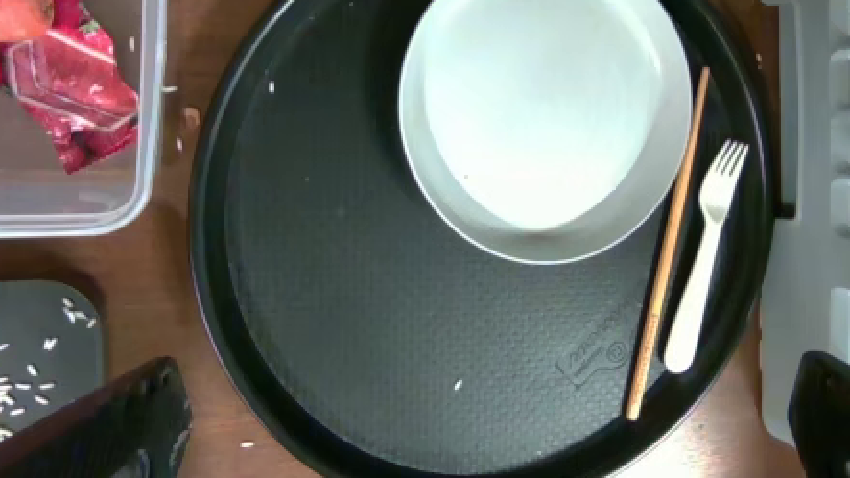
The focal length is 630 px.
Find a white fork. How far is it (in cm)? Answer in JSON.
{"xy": [720, 177], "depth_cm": 42.1}
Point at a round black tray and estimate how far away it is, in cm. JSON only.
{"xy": [426, 358], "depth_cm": 37.0}
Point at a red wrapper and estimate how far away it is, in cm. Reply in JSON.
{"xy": [56, 70], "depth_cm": 29.2}
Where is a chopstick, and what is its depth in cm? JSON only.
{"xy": [705, 81], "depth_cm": 41.4}
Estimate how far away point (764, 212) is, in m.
0.425
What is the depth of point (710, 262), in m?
0.420
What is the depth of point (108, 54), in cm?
29.6
